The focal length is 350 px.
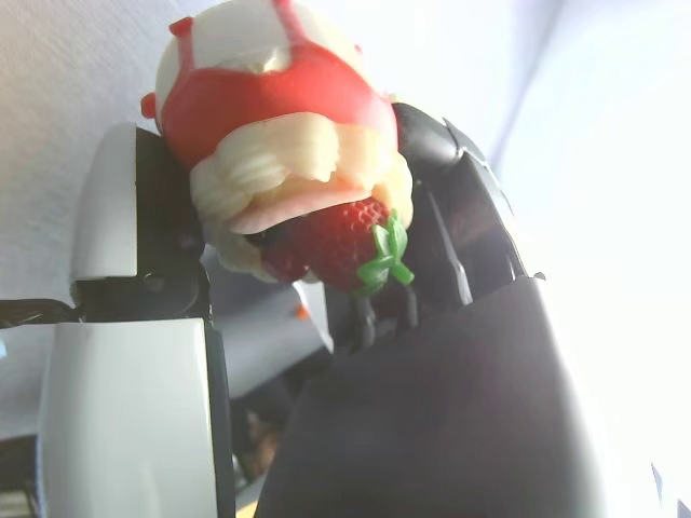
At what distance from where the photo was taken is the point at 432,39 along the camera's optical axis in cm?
20.6

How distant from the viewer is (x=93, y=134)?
5.63 inches

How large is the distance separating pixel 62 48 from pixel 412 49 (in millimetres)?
165

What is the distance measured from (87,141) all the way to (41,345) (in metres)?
0.188

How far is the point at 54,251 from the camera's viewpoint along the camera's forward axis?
18.3 cm

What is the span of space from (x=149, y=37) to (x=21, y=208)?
97mm

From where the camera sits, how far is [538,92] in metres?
0.310

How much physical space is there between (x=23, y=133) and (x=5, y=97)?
0.015 m

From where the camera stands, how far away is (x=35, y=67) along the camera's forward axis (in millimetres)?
113

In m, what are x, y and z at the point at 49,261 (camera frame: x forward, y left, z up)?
(0.186, 0.171, 0.007)

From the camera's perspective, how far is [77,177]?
0.508ft

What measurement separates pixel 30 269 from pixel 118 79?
12.2cm

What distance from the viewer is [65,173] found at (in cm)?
15.0

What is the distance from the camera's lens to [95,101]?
13.3cm

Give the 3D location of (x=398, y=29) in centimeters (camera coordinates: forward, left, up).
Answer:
(18.7, -1.5, 13.0)

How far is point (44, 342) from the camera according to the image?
247 mm

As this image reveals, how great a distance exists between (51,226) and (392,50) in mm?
196

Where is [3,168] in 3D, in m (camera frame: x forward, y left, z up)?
(0.134, 0.142, 0.042)
